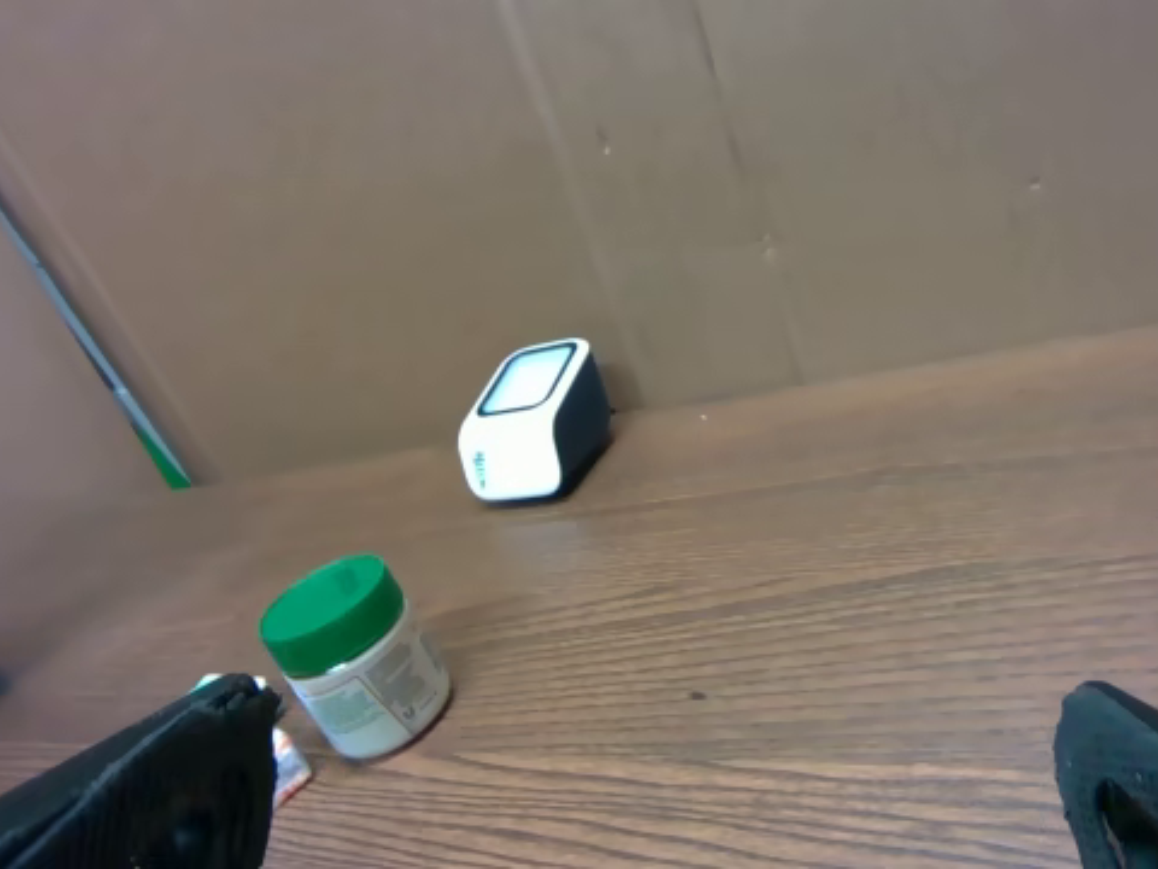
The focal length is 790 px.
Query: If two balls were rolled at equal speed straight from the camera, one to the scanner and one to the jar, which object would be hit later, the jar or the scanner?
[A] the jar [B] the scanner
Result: B
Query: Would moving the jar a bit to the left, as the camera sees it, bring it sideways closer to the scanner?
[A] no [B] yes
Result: A
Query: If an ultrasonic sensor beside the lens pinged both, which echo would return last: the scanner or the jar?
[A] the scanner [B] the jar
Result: A
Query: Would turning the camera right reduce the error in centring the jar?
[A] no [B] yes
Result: A
